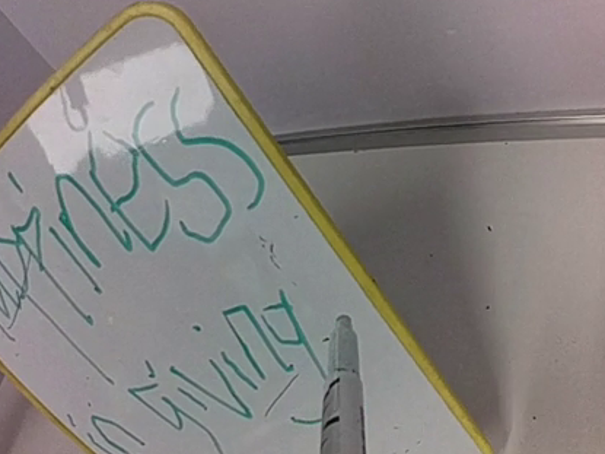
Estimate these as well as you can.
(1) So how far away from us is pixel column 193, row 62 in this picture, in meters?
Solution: 0.179 m
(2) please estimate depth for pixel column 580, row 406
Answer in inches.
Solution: 10.6 in
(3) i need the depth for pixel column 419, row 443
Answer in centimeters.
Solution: 24.4 cm
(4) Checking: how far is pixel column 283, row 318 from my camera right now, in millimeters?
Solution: 226 mm
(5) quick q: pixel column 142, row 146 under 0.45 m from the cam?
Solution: yes
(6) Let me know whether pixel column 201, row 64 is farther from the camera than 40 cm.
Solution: no
